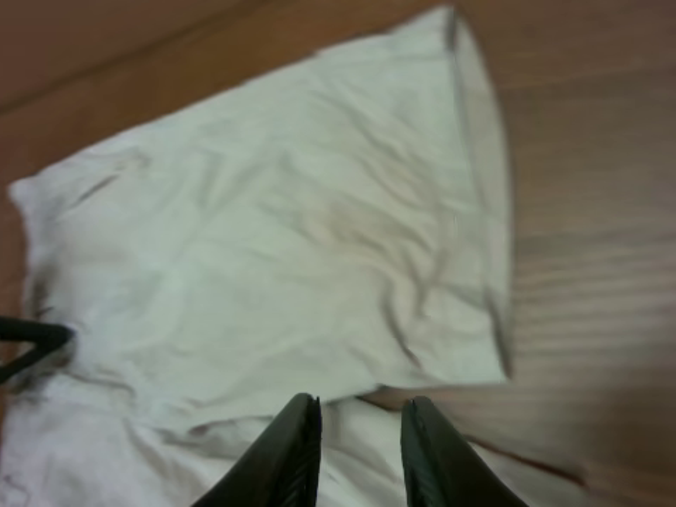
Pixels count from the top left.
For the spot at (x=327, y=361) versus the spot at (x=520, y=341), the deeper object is the spot at (x=327, y=361).
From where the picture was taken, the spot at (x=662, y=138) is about 23.6cm away.
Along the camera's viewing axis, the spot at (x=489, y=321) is 26.5cm out.
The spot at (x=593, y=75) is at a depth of 26.1cm.
